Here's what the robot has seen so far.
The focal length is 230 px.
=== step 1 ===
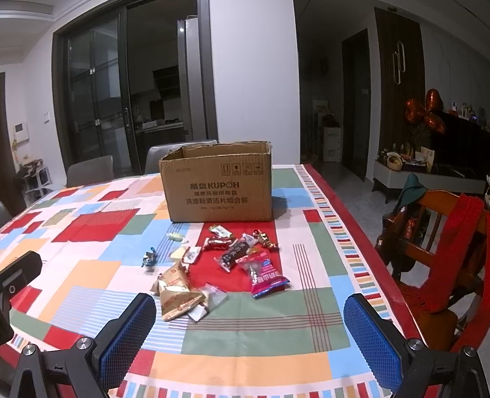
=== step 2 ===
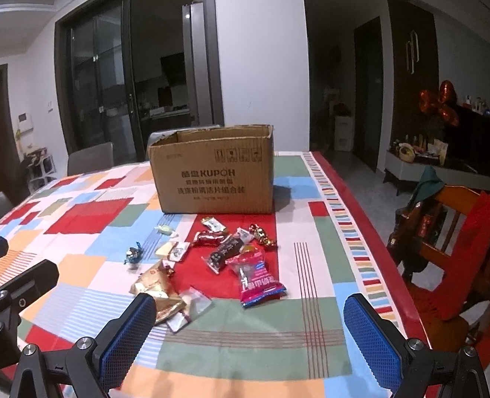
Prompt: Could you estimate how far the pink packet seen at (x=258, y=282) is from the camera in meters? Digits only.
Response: 0.263

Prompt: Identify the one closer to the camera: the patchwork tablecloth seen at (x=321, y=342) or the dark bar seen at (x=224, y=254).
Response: patchwork tablecloth

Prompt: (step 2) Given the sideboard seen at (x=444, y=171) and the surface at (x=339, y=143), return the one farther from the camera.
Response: surface at (x=339, y=143)

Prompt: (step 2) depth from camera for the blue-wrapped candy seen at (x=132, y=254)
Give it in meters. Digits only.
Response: 0.331

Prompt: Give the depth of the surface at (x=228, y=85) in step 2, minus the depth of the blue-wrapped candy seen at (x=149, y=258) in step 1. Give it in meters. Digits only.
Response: 1.064

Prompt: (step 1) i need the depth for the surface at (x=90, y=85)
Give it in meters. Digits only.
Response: 1.535

